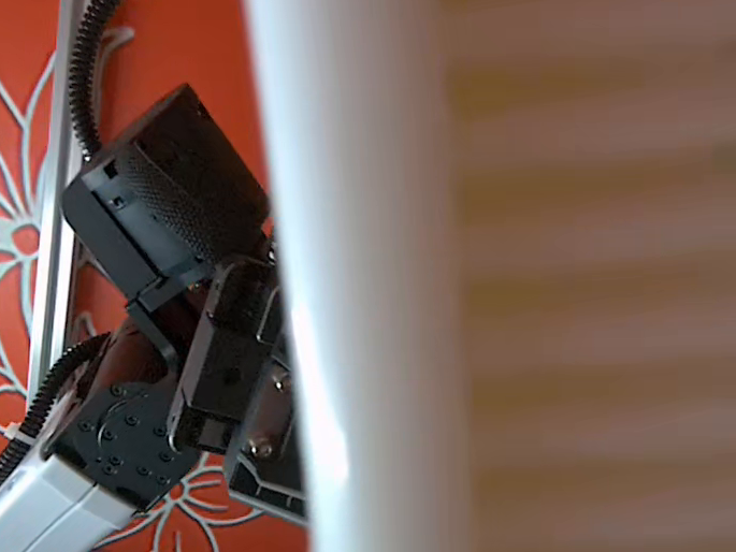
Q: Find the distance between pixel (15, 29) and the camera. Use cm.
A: 59.4
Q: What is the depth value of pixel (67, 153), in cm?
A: 61.2
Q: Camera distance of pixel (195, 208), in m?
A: 0.293
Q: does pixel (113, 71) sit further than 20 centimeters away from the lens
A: yes
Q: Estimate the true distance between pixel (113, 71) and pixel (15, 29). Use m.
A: 0.083
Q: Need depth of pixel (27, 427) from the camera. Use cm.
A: 34.3
